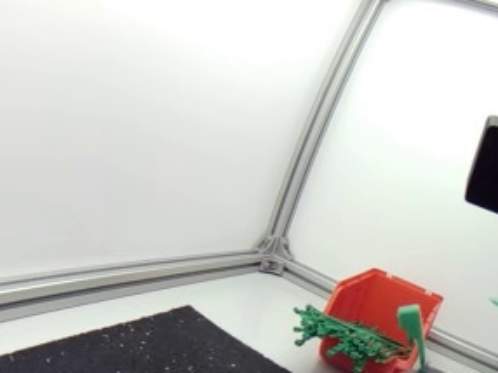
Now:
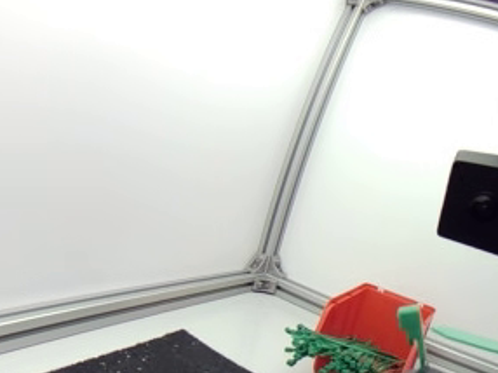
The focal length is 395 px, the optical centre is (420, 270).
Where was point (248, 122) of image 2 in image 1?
[264, 101]
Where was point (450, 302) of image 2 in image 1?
[456, 293]
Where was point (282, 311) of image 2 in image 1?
[289, 292]
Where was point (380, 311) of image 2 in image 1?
[388, 297]
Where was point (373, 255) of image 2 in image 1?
[383, 241]
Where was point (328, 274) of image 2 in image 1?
[336, 258]
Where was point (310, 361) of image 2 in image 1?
[318, 342]
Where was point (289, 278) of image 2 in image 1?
[297, 260]
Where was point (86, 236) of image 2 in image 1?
[95, 206]
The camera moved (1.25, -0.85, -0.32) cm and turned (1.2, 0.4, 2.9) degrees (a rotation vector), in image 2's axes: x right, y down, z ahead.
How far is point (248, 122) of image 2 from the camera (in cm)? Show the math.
In image 1: (264, 101)
Lens distortion: too large to triangulate
Depth by eye ≈ 67.3 cm
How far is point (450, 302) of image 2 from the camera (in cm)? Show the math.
In image 1: (456, 293)
Lens distortion: small
Without the rotation = (456, 293) rotated by (-1.2, -0.4, -2.9) degrees = (455, 300)
Parallax in x = 455 - 450 = 5 px, too small to triangulate
Depth by eye ≈ 83.4 cm
